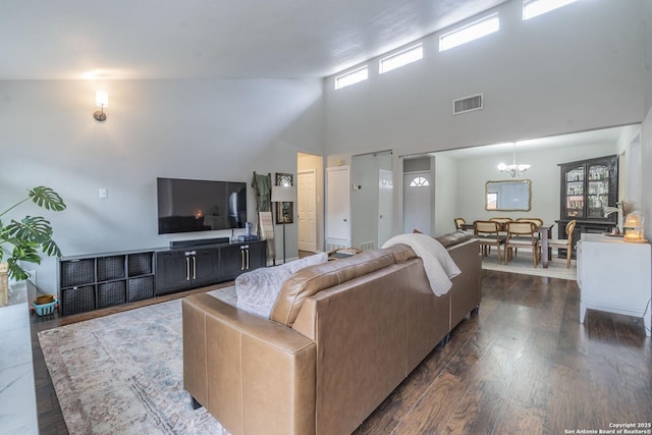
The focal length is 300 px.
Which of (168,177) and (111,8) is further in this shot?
(168,177)

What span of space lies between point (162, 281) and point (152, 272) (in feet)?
0.55

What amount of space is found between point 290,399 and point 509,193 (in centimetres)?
823

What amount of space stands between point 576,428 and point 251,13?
3970mm

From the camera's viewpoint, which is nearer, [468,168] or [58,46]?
[58,46]

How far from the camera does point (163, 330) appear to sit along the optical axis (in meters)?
2.71

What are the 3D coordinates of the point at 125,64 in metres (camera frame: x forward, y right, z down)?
(3.36, -2.26, -1.73)

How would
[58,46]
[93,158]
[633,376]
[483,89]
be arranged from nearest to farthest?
1. [633,376]
2. [58,46]
3. [93,158]
4. [483,89]

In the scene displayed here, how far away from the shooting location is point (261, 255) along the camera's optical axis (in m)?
4.85

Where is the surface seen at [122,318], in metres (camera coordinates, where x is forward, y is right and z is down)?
(3.03, -2.07, 1.03)

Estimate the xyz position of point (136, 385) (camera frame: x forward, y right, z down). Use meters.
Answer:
(1.89, -1.21, 1.07)

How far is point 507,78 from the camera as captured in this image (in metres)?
4.40

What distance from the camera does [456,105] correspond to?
4.90 meters

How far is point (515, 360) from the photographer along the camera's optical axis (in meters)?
2.17

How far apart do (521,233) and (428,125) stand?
8.70 ft

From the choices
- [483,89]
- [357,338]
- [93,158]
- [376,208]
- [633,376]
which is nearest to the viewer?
[357,338]

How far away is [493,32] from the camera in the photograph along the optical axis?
4512 millimetres

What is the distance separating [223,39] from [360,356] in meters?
3.52

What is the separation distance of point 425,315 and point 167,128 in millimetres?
4219

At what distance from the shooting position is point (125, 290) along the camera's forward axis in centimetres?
356

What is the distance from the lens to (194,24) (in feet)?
9.29

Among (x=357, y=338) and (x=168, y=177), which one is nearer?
(x=357, y=338)

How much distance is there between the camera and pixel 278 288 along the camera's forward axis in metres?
1.37
